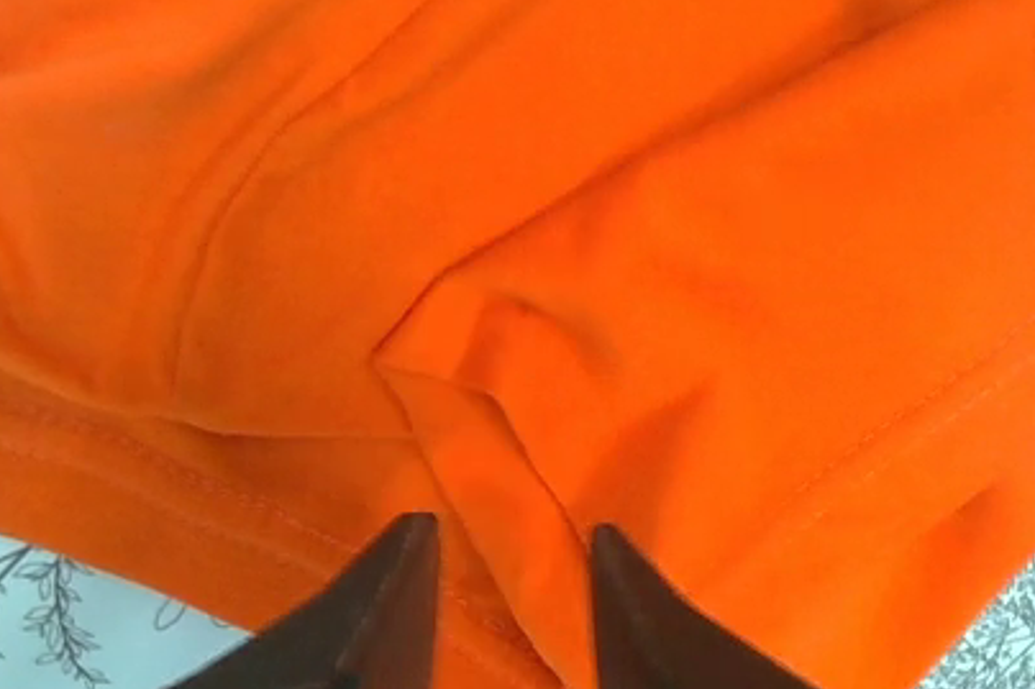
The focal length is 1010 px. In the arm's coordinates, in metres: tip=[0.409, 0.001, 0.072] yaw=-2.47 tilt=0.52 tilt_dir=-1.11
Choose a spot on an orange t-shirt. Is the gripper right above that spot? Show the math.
Orange t-shirt: at (731, 178)
Going straight down, the gripper lands at: (480, 423)
Error right in the picture ≈ 0.045 m
Error up in the picture ≈ 0.046 m
Picture right, in the arm's axes = (cos(yaw), sin(yaw)) = (cos(-2.47), sin(-2.47)) = (-0.783, -0.622)
Picture up, in the arm's axes = (-sin(yaw), cos(yaw)) = (0.622, -0.783)
Move = error right × picture right + error up × picture up = 0.045 × (-0.783, -0.622) + 0.046 × (0.622, -0.783) = (-0.007, -0.064) m
Target = tip + move = (0.409, 0.001) + (-0.007, -0.064) = (0.402, -0.063) m
Distance to move = √((-0.007)² + (-0.064)²) = 0.064 m
Lined up (within 0.02 m)? 0.064 ≥ 0.02, so no
